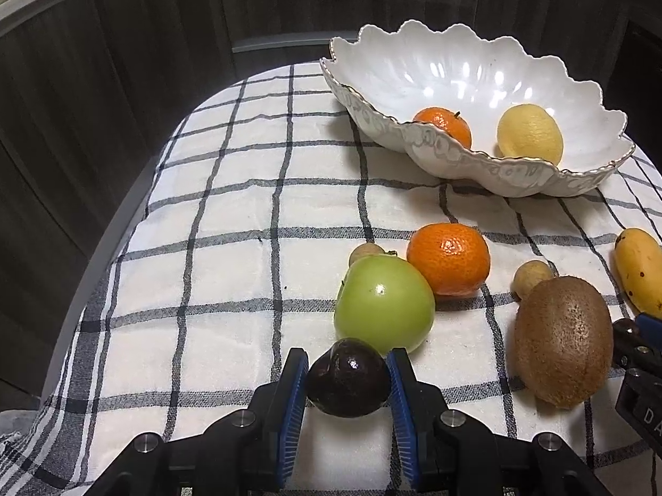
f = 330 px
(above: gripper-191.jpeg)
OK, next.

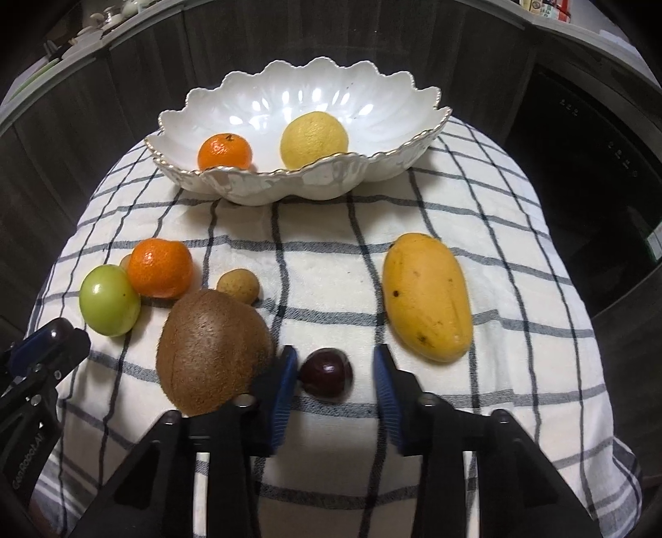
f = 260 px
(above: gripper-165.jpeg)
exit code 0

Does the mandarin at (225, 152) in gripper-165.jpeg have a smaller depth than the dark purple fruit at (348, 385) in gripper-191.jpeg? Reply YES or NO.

NO

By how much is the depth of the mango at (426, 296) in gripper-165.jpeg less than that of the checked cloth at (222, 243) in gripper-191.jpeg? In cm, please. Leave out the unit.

8.2

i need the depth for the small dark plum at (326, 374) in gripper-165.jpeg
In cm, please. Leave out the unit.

11.1

